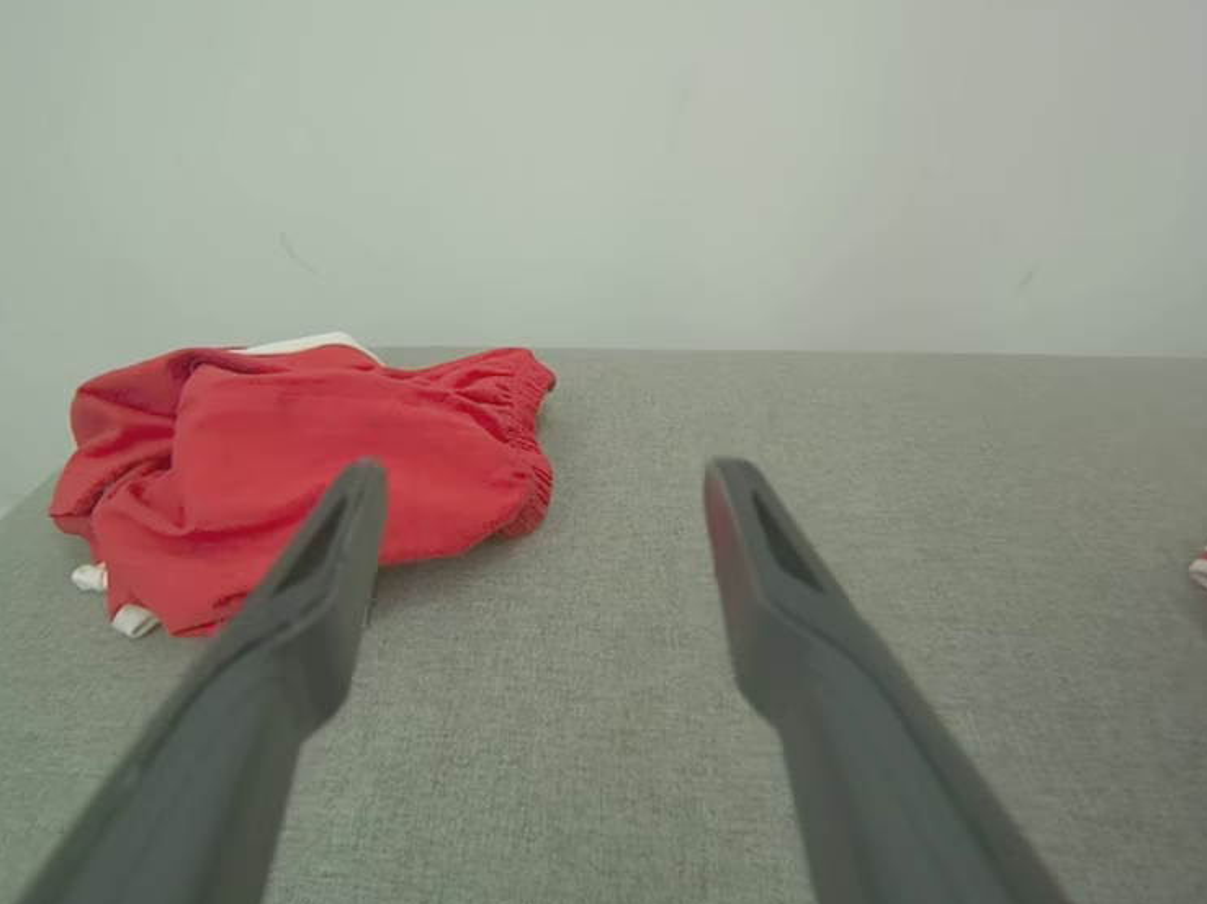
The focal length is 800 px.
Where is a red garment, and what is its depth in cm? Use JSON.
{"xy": [218, 434], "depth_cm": 28.6}
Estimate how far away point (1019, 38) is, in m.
0.521
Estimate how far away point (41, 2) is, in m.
0.588
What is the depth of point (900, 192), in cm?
57.8
